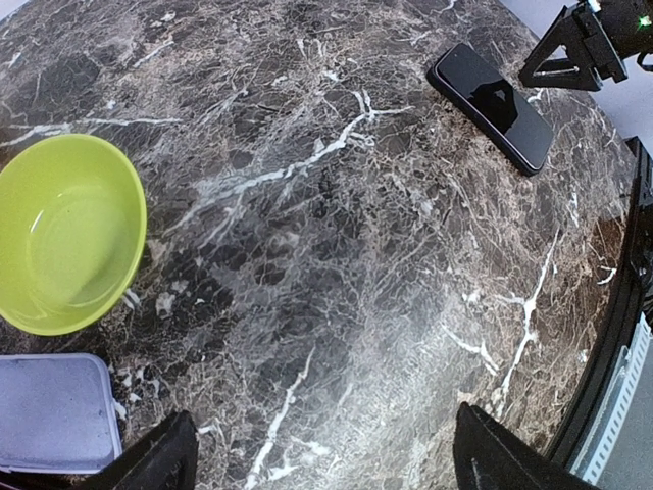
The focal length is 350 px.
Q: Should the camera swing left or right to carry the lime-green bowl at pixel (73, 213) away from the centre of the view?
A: Right.
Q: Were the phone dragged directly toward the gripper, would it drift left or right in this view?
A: Left.
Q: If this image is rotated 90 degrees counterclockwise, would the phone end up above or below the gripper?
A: Above.
